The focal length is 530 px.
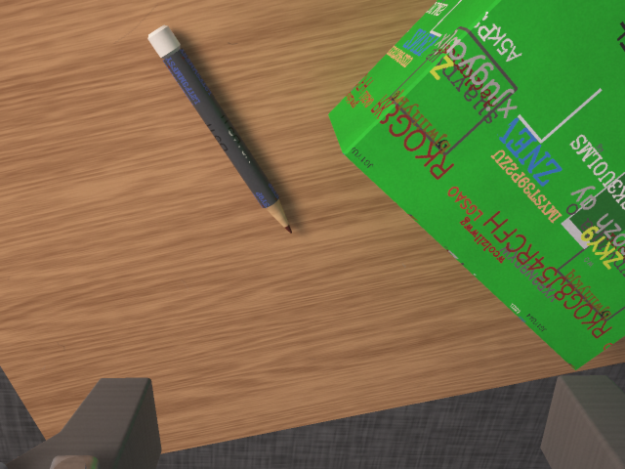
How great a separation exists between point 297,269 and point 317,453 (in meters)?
0.115

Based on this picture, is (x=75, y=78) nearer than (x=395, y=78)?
No

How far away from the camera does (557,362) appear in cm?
26.2

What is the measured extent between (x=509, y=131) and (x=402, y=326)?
117 mm

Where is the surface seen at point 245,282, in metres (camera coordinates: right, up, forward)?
(-0.029, -0.021, 0.229)

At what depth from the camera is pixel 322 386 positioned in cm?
25.9

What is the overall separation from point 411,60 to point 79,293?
16.5 cm

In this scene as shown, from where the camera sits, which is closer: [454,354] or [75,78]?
[75,78]

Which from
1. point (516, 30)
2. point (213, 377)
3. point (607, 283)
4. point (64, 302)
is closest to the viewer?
point (516, 30)

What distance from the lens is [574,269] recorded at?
0.179 metres

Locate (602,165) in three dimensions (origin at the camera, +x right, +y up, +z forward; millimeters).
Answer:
(89, 21, 162)

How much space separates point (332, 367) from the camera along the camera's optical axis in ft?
0.833

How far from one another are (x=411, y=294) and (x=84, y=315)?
14.5 cm

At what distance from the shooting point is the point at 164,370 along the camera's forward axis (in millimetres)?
248

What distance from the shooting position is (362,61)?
19.0 centimetres

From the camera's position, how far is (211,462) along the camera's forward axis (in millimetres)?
278

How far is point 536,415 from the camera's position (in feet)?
0.914
